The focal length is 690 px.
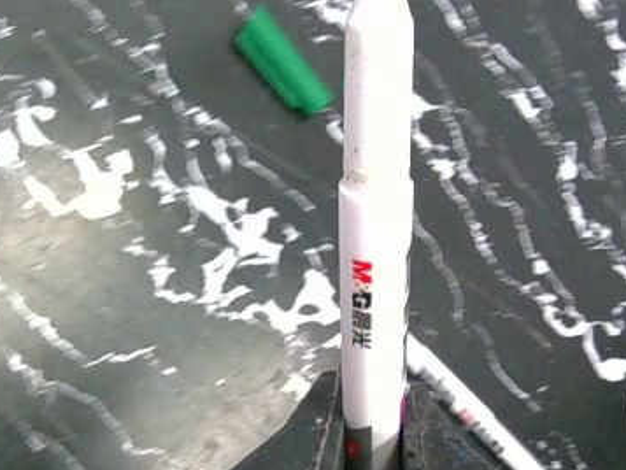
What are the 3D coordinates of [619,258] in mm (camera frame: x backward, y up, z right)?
(-347, -12, 161)

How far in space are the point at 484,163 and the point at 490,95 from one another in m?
0.034

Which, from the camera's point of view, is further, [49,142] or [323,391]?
[49,142]

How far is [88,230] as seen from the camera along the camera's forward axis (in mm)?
225

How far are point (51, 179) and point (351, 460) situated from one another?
149 mm

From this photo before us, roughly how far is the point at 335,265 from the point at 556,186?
0.136 meters

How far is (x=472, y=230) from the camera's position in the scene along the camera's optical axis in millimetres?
301

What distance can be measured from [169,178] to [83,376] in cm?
7.1

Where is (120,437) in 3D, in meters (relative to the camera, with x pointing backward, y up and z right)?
(-0.215, -0.063, -0.060)

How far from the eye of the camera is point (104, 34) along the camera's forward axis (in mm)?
241

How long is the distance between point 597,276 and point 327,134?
0.531ft

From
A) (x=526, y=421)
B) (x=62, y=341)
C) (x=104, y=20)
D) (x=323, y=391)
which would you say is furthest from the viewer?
(x=526, y=421)

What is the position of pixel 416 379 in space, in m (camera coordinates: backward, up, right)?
(-0.268, -0.058, 0.041)

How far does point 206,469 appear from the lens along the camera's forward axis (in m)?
0.226

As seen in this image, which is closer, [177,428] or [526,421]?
[177,428]

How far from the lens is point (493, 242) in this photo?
1.004ft

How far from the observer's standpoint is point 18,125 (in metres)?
0.222

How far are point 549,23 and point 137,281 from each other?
0.250 meters

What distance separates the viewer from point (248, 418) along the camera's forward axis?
9.29 inches

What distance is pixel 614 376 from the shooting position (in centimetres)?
32.9

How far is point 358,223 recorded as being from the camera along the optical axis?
9.3 cm

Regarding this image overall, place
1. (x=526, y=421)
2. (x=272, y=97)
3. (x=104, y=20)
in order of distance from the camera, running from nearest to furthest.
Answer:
(x=104, y=20), (x=272, y=97), (x=526, y=421)

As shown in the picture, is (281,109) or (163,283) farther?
(281,109)
